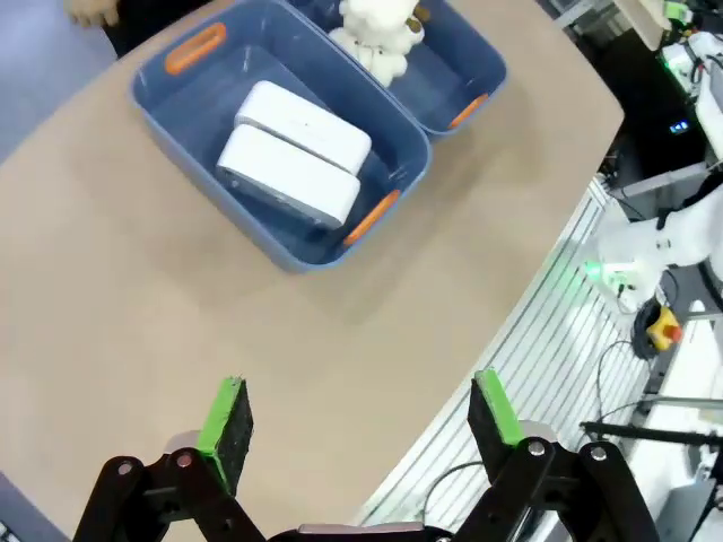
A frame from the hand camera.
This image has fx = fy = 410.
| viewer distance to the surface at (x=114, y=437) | 35.9 centimetres |
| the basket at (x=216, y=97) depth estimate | 42.8 centimetres |
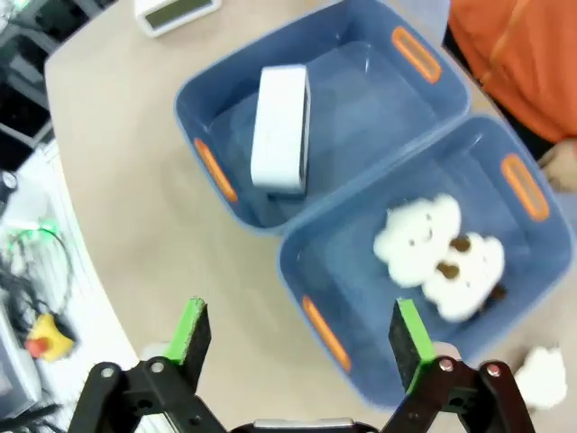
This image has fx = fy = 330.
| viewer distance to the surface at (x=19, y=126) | 131.5 centimetres |
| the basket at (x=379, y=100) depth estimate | 38.5 centimetres |
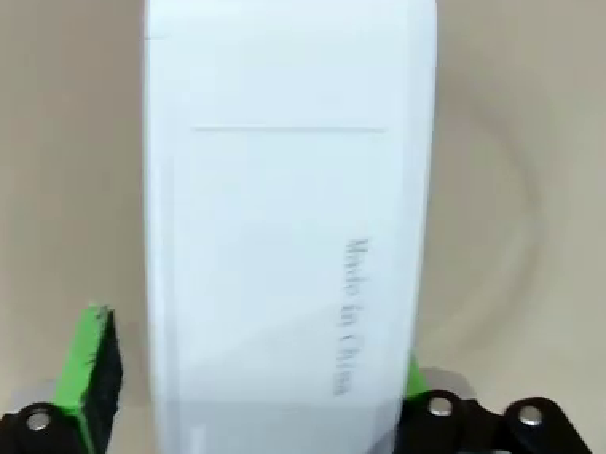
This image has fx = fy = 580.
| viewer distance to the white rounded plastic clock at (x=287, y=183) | 9.2 centimetres |
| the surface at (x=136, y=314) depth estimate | 17.0 centimetres |
